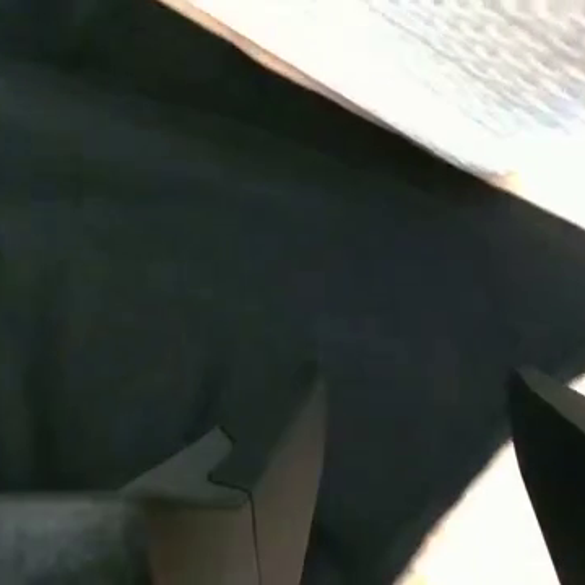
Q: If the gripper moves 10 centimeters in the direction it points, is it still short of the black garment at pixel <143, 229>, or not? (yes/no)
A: No.
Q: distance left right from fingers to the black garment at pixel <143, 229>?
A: That's 8.6 centimeters to the left.
